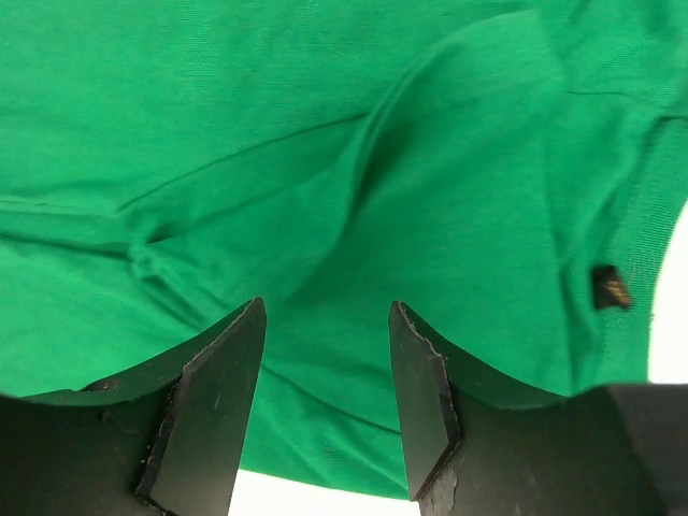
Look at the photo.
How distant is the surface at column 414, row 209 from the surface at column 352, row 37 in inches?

roughly 2.6 inches

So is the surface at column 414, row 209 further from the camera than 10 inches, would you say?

no

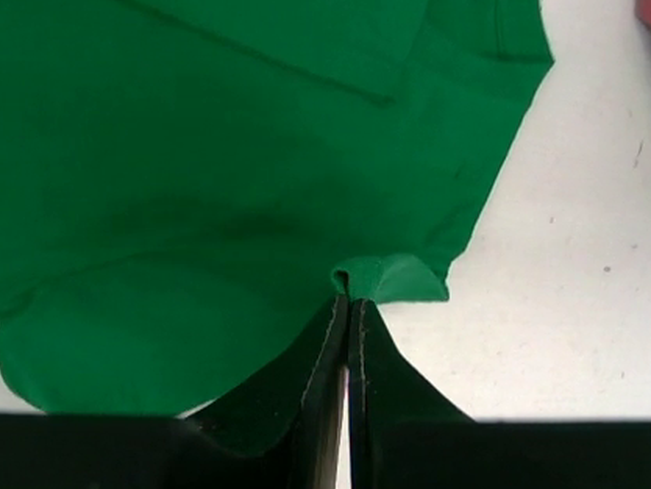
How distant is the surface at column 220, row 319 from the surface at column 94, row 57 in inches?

roughly 5.2 inches

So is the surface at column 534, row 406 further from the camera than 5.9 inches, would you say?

yes

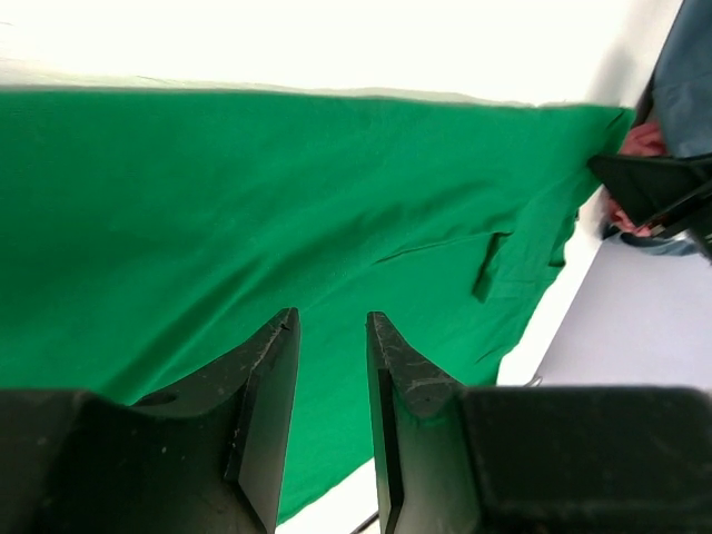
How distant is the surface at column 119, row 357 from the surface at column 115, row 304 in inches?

roughly 1.0 inches

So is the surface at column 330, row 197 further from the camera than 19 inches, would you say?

no

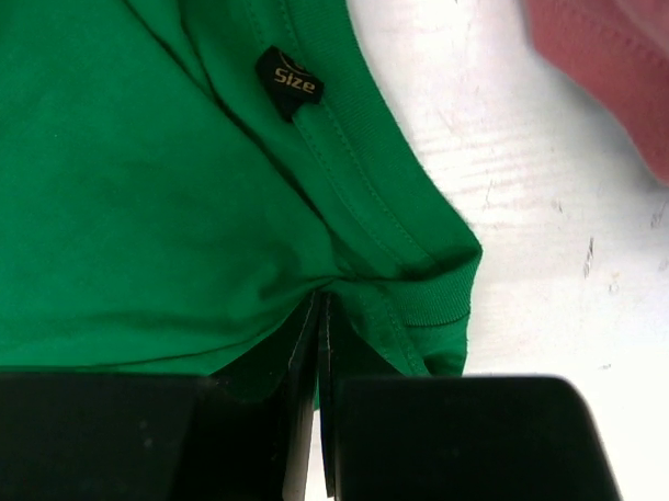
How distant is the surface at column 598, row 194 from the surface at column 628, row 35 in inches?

roughly 2.4 inches

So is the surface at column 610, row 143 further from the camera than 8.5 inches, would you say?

no

